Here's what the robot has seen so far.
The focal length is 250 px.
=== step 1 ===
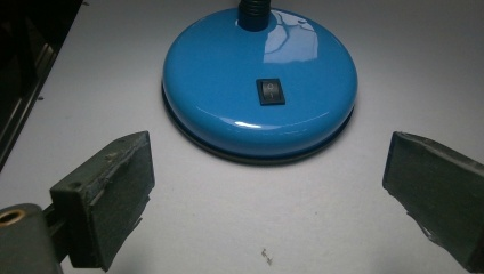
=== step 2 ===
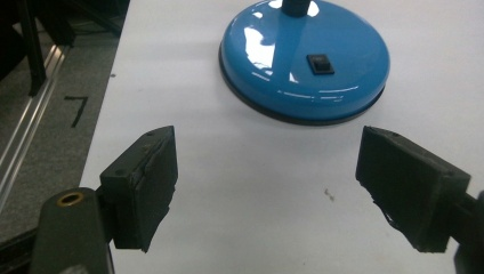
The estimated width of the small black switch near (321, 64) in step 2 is 1.4 centimeters.
